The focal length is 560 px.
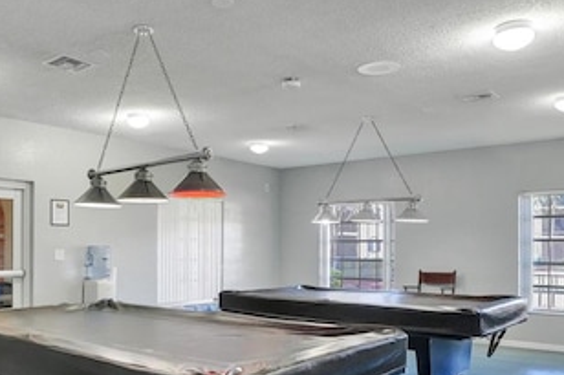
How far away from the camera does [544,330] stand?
23.1 feet

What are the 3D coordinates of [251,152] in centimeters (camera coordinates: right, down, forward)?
(-45, -47, 803)

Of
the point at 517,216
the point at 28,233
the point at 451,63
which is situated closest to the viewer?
the point at 451,63

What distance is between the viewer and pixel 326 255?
910cm

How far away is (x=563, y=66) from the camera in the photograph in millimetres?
4441

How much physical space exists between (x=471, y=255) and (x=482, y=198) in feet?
2.53

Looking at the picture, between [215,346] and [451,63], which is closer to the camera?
[215,346]

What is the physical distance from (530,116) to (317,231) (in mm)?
3938

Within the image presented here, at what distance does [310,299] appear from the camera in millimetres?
5222

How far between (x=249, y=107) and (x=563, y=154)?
411 cm

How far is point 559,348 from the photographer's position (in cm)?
688

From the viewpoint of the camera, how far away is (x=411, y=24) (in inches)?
142

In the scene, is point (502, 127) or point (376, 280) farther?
point (376, 280)

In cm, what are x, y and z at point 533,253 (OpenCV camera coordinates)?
(320, 87, 733)

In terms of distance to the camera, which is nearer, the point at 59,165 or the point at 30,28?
the point at 30,28

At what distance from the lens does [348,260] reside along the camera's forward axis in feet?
29.3

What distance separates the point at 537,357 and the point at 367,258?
2932 millimetres

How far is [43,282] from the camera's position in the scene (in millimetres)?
5900

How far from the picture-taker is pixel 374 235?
868cm

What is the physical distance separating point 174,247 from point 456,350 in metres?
4.02

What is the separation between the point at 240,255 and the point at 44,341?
6.26 meters

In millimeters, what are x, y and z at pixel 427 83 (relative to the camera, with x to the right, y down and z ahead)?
(1188, -840, 4835)

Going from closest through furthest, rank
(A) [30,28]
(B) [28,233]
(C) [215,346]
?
(C) [215,346], (A) [30,28], (B) [28,233]
